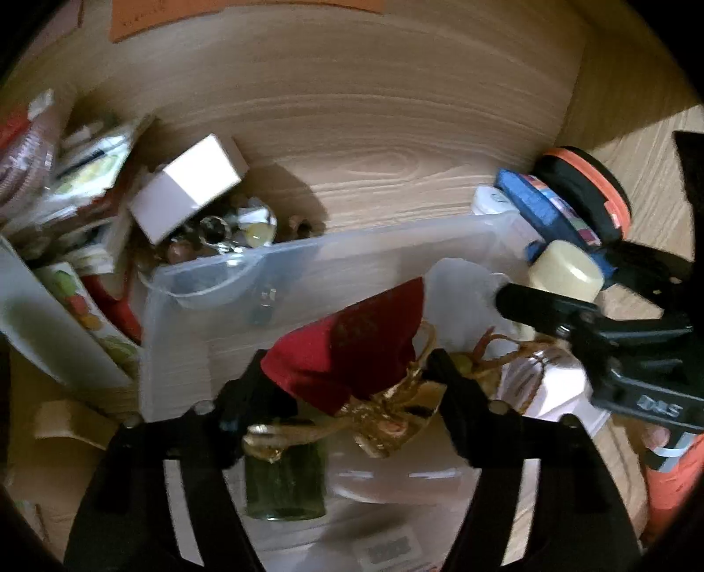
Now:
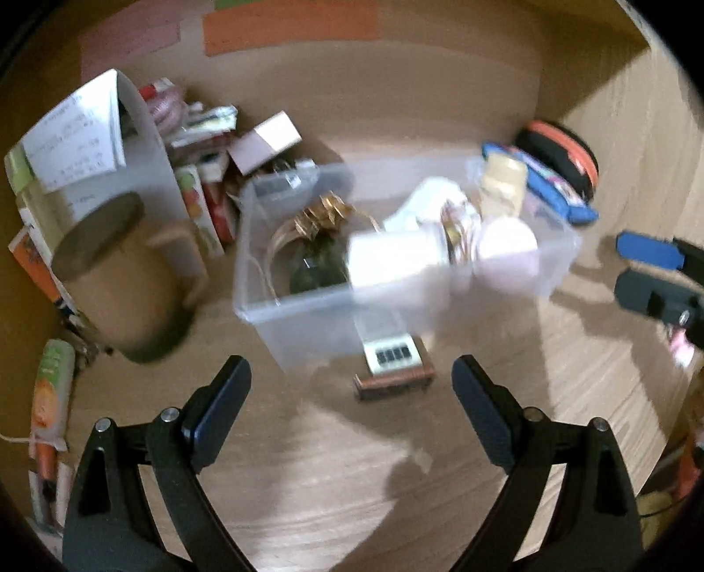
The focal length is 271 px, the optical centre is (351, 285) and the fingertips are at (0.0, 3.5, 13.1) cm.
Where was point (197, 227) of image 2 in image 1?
[101, 338]
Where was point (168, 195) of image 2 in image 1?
[46, 308]
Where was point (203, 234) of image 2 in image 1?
[112, 343]
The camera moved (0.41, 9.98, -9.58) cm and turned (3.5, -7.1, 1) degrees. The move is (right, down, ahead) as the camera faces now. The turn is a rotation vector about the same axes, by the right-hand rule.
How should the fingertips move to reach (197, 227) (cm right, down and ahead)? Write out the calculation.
Same point in image 1: (101, 338)
Lens distortion: too large to triangulate
Depth by eye: about 22.8 cm
Right of the camera: about -15.0 cm
Down from the camera: about -5.6 cm
From the fingertips = (right, down, depth) - fingertips = (-15.0, -5.6, 22.8) - (0.0, 3.5, 13.1) = (-15.0, -9.1, 9.7) cm
Between the fingers? no
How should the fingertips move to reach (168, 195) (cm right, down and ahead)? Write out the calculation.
Same point in image 1: (46, 308)
Lens distortion: too large to triangulate
Depth by eye: about 18.9 cm
Right of the camera: about -16.1 cm
Down from the camera: about -7.9 cm
From the fingertips = (right, down, depth) - fingertips = (-16.1, -7.9, 18.9) - (0.0, 3.5, 13.1) = (-16.1, -11.4, 5.8) cm
Between the fingers? no
